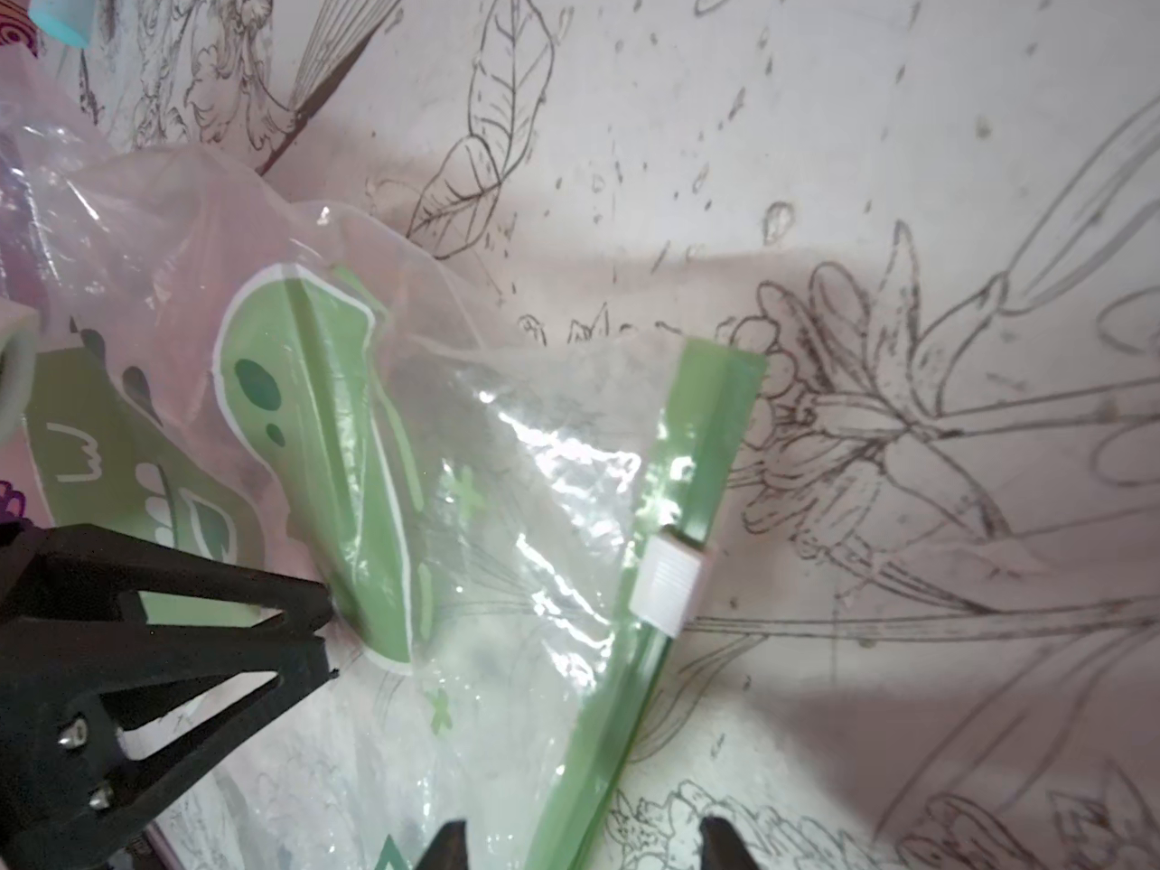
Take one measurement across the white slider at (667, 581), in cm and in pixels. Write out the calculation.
Actual size ≈ 1.5 cm
Edges: (647, 624), (686, 542)
Apparent size = √((686 - 647)² + (624 - 542)²) = 91 px
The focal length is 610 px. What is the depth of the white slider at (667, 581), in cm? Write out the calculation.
Depth = focal length × actual size / apparent size = 610 × 1.5 / 91 = 10.1 cm
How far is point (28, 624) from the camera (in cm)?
15.0
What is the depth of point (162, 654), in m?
0.162
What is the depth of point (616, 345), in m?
0.129
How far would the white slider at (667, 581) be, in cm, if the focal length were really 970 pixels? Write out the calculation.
Depth = focal length × actual size / apparent size = 970 × 1.5 / 91 = 16.0 cm
